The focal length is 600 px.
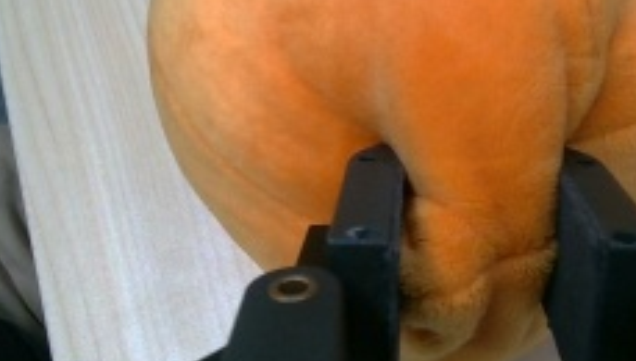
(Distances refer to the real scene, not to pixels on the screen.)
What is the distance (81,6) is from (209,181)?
181mm

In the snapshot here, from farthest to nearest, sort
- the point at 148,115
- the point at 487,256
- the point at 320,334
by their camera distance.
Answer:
the point at 148,115 → the point at 487,256 → the point at 320,334

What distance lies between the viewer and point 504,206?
3.32 inches

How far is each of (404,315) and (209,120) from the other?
43 mm

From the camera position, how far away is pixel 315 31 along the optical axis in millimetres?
87

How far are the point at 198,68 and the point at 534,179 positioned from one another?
55 mm

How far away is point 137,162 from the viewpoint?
210 millimetres

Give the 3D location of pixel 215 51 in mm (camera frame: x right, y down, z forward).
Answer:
(-16, -20, 97)

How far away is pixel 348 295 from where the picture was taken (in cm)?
7.4

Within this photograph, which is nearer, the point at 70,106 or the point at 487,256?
the point at 487,256

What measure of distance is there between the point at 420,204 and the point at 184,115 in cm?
4.2

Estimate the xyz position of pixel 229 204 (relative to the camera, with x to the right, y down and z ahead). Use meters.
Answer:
(-0.015, 0.004, 0.108)

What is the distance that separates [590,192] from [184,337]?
0.417ft

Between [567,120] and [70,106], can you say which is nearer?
[567,120]

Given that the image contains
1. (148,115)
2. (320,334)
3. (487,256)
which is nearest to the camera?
(320,334)

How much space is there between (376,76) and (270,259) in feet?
0.146

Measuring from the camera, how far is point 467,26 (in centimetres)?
7.7

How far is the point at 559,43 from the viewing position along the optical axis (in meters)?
0.080

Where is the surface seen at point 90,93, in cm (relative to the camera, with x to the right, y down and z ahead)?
(-8.1, -3.2, 23.1)

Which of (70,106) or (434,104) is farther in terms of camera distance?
(70,106)

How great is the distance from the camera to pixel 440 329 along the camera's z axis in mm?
84

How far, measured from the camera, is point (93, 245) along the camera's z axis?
0.645ft

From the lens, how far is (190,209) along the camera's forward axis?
196mm
